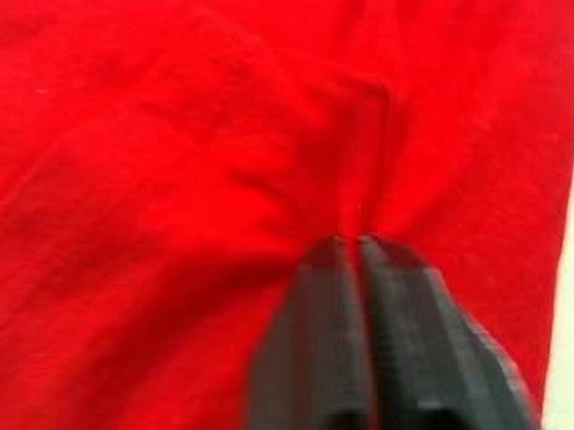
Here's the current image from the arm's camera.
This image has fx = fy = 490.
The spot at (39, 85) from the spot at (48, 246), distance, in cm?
Approximately 4.2 cm.

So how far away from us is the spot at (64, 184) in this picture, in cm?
Estimated at 9.5 cm.

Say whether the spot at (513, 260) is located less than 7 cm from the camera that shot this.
Nope.

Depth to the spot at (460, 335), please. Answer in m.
About 0.064 m.

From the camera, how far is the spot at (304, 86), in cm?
Its depth is about 10.7 cm.

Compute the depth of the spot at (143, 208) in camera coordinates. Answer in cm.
About 9.3 cm from the camera.

